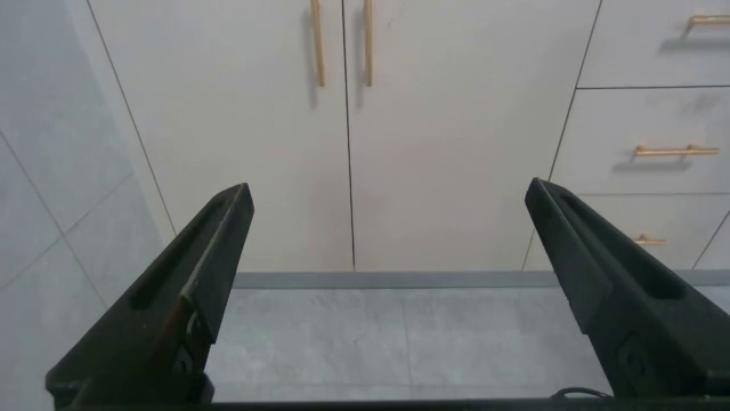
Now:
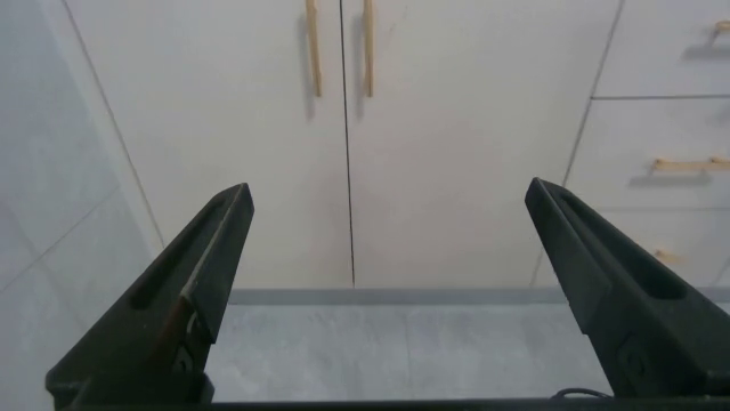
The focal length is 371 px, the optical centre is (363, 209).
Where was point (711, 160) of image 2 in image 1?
[689, 147]
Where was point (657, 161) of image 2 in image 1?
[638, 148]
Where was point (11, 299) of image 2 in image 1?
[40, 273]
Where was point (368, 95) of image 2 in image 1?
[368, 85]
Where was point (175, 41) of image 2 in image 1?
[187, 35]
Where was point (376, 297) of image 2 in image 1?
[376, 281]
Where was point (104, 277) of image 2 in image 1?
[119, 258]
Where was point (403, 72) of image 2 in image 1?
[400, 64]
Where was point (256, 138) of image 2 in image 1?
[262, 127]
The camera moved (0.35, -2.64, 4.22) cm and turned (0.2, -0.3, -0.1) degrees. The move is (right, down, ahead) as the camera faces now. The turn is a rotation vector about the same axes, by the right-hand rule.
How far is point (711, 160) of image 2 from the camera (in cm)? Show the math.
Match in image 1: (689, 147)
Lens distortion: small
Without the rotation = (689, 147) rotated by (-0.2, 0.3, 0.1) degrees = (692, 149)
Shift in x = 692 − 711 = -19 px
Pixels from centre = 692 − 363 = 329 px
Depth = (focal length × move right − pixels from centre × move ahead) ÷ shift = (371 × 0.35 − 329 × 4.22) ÷ (-19) = (129.85 − 1388.38) ÷ (-19) = -1258.53 ÷ (-19) = 66.2 cm
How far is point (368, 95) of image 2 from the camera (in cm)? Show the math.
Match in image 1: (368, 85)
Lens distortion: small
Without the rotation = (368, 85) rotated by (-0.2, 0.3, 0.1) degrees = (370, 86)
Shift in y = 86 − 95 = -9 px, too small to triangulate
Depth by eye ≈ 59.0 cm
